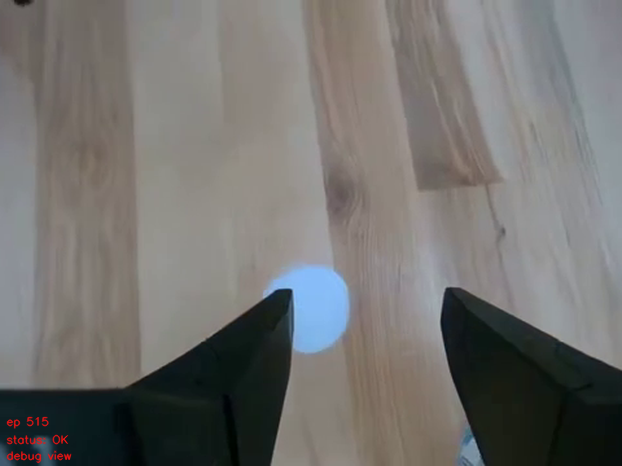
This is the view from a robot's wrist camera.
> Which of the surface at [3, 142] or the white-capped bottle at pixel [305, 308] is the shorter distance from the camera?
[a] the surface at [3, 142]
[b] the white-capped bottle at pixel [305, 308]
[b]
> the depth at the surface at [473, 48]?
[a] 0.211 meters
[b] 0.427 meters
[a]
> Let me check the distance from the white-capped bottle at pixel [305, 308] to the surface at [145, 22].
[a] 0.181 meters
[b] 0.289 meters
[a]
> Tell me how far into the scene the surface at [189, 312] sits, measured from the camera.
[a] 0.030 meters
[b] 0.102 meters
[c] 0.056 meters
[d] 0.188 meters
[d]
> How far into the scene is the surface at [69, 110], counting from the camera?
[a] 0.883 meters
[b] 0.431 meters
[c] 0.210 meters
[c]
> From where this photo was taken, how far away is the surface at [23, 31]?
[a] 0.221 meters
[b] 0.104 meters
[a]
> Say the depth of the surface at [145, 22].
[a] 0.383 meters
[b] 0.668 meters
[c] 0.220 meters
[c]
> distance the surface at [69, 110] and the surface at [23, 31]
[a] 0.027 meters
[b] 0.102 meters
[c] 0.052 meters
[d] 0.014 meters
[c]
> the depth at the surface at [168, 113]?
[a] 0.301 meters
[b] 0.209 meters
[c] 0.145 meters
[b]
